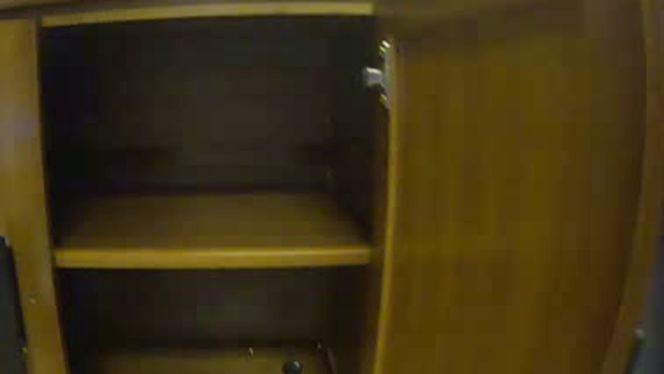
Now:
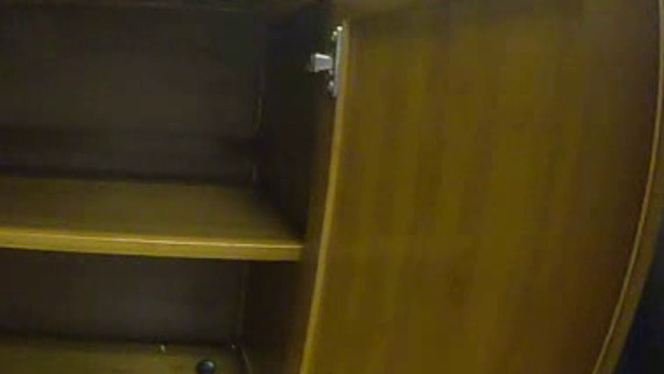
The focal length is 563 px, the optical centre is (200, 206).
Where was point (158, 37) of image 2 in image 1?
[226, 54]
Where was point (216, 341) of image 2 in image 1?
[302, 342]
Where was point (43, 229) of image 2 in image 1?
[130, 247]
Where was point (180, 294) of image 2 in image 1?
[267, 298]
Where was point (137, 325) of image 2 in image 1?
[229, 330]
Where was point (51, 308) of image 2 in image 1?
[145, 317]
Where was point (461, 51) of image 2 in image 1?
[487, 68]
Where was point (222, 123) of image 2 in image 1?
[295, 133]
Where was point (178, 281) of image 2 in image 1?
[265, 287]
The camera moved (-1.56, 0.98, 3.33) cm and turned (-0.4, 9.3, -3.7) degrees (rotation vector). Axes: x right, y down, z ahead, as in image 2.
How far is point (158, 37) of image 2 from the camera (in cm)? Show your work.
Match in image 1: (226, 54)
Lens distortion: too large to triangulate
Estimated depth ≈ 73.4 cm
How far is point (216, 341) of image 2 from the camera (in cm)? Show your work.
Match in image 1: (302, 342)
Lens distortion: too large to triangulate
Estimated depth ≈ 86.0 cm
